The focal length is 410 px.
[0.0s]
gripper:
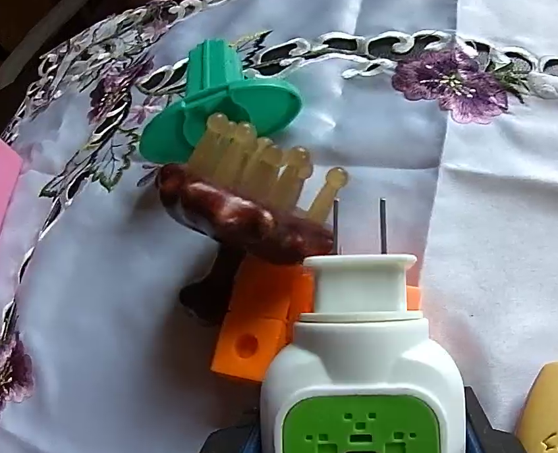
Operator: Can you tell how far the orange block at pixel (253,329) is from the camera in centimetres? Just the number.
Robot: 12.0
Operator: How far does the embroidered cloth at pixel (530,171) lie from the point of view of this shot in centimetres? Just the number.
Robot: 13.9
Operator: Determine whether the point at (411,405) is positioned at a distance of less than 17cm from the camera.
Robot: Yes
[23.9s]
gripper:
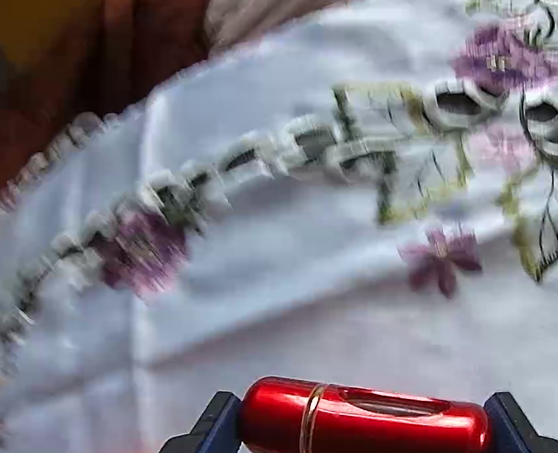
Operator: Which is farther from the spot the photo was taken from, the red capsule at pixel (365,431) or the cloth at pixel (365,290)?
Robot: cloth
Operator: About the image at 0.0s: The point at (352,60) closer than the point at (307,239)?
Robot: No
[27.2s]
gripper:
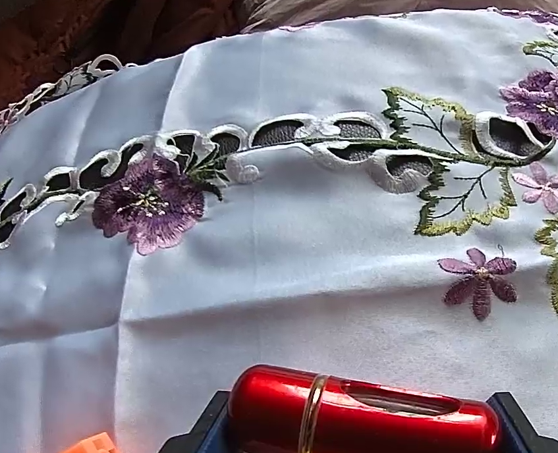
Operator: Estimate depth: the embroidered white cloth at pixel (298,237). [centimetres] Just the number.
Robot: 14.9
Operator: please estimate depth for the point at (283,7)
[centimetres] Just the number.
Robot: 35.6
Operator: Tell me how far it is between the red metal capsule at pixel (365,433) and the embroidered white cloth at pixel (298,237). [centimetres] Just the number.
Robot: 7.7
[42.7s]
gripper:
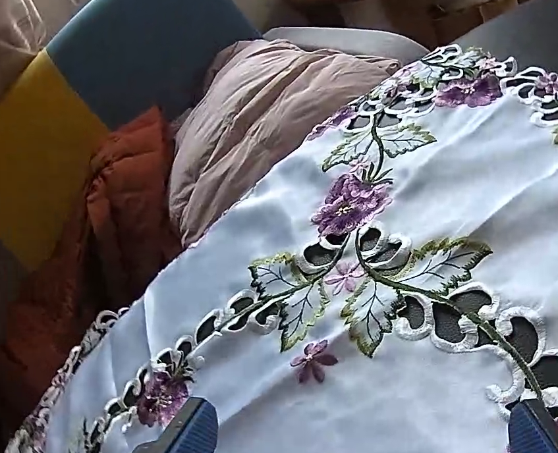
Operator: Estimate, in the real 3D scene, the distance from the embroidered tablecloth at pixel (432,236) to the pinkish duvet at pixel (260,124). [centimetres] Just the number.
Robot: 31.1
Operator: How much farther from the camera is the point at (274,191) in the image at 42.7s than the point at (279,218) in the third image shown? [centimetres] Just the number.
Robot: 20.7
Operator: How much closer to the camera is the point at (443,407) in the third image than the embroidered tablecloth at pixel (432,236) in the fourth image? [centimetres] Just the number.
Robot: 14.2
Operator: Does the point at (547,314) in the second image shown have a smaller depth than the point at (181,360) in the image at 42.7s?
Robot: Yes
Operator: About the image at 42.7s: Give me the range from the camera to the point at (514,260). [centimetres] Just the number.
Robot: 18.7
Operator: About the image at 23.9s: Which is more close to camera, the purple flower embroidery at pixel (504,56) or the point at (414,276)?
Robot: point at (414,276)
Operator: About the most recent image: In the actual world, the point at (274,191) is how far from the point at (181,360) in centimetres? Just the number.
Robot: 16.4
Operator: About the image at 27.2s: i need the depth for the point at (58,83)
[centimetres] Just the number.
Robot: 29.3
